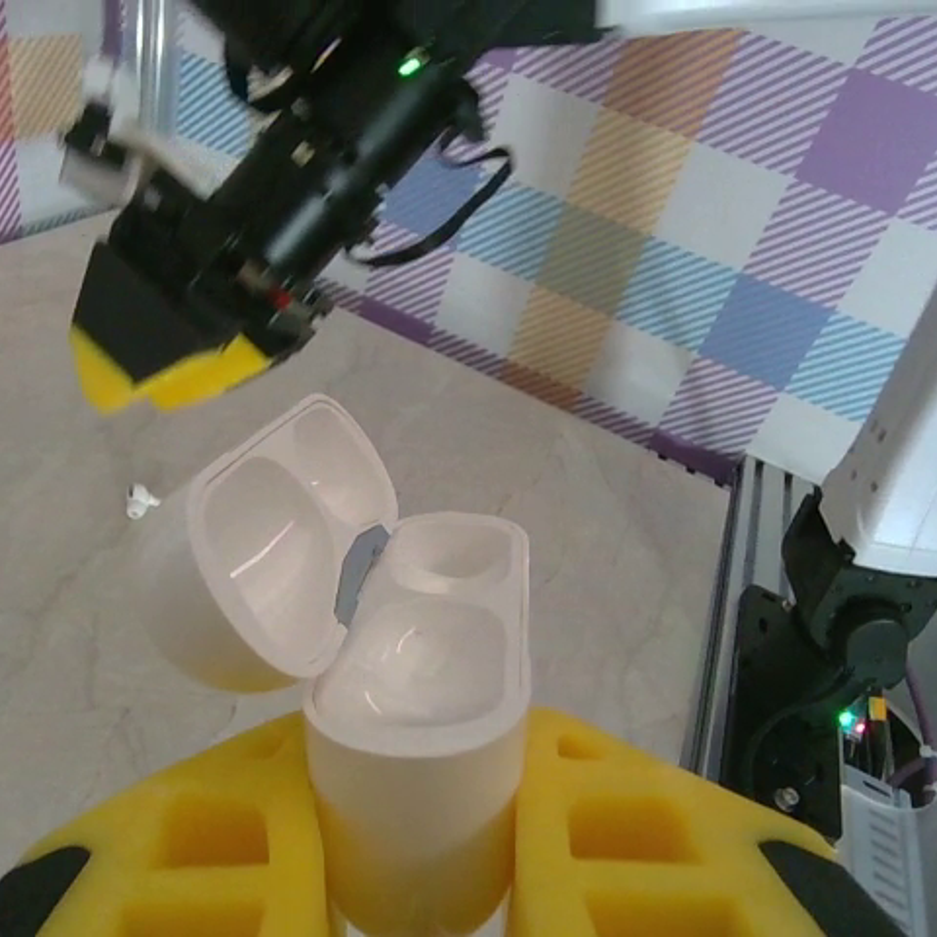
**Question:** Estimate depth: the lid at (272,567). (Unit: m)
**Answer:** 0.077m.

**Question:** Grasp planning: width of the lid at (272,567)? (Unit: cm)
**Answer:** 2.1cm.

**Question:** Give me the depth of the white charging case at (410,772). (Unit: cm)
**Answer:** 6.1cm.

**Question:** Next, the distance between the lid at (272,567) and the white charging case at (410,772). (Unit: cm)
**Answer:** 2.6cm.

